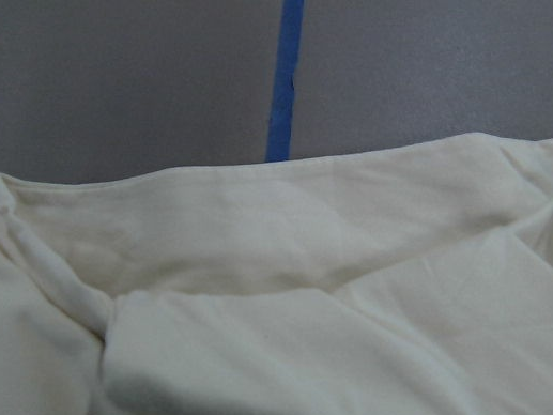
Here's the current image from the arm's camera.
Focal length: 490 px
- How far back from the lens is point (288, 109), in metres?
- 0.221 metres
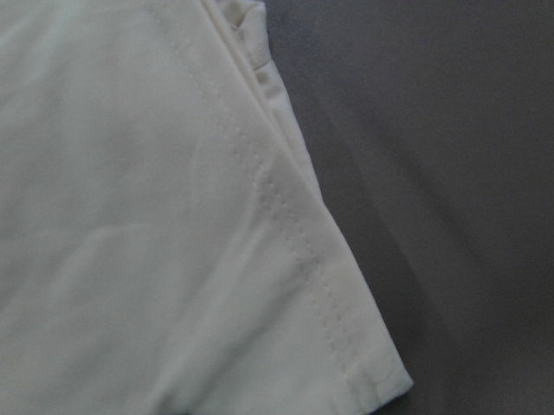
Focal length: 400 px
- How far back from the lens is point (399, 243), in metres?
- 0.148 metres
